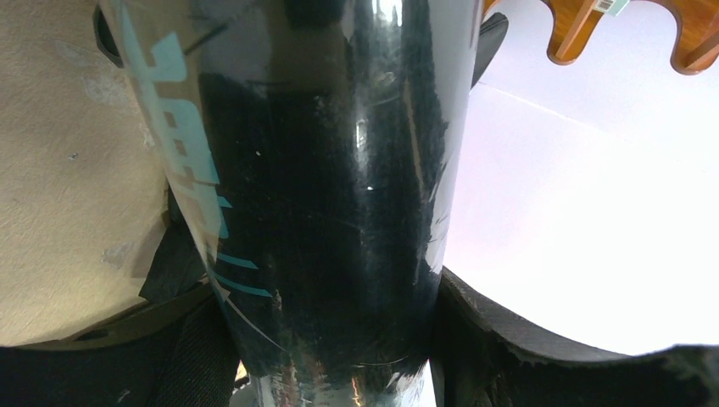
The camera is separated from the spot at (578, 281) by 85.7 centimeters.
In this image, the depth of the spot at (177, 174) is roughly 7.6 centimeters.
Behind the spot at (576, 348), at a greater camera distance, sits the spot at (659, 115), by 65.3 centimeters.
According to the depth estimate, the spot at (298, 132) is 6.5 centimeters from the camera.
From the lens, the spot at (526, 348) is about 6.8 centimeters away.
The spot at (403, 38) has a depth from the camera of 6.2 centimeters.
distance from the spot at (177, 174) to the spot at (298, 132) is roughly 3.0 centimeters
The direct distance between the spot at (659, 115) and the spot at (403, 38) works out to 89.3 centimeters.
